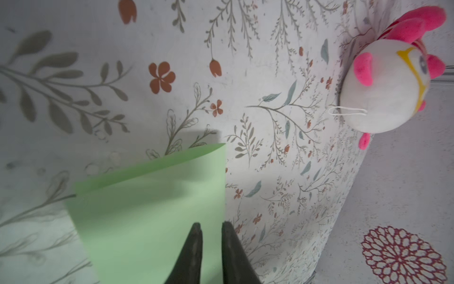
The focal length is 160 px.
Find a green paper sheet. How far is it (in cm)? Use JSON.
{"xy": [134, 209], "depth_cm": 10.0}
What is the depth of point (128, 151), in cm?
9.4
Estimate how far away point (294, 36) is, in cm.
15.2
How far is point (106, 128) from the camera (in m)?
0.08
